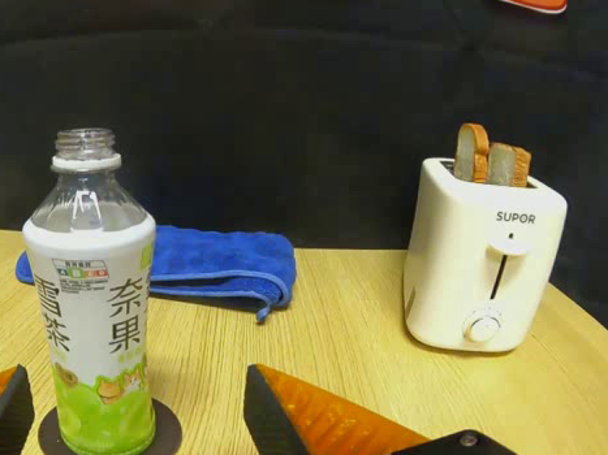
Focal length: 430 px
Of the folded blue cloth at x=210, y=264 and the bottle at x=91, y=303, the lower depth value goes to the bottle.
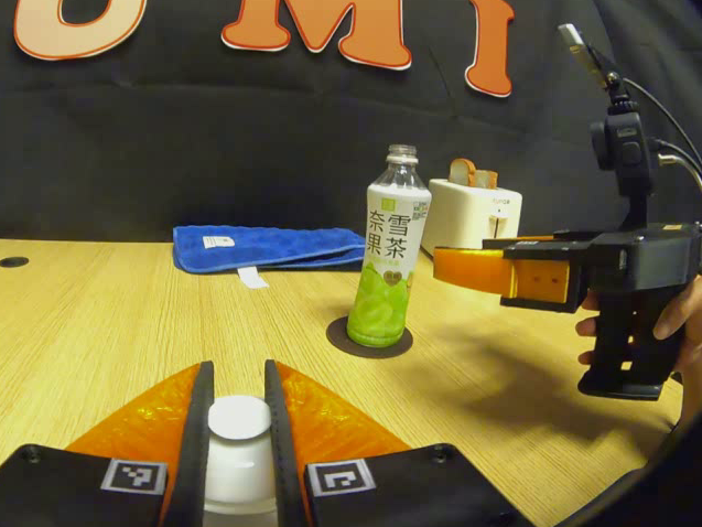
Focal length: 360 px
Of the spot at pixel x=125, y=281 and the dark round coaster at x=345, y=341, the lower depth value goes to the dark round coaster at x=345, y=341.
